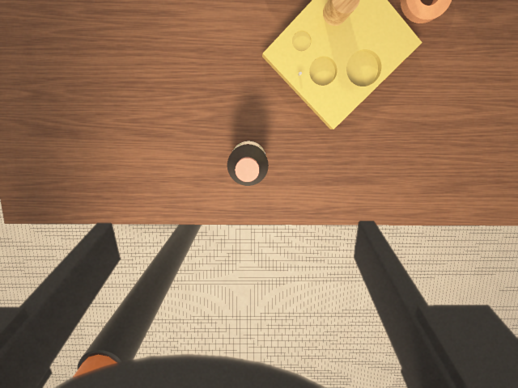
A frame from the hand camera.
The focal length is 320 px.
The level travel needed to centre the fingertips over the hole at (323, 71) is 0.16m.
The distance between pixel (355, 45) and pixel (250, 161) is 0.25m.
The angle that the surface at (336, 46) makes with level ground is 0°.
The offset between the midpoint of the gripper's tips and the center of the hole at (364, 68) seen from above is 0.22m.
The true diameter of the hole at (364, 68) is 0.05m.
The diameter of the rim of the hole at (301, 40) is 0.03m.
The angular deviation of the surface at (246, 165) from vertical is 90°.
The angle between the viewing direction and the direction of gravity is 13°.
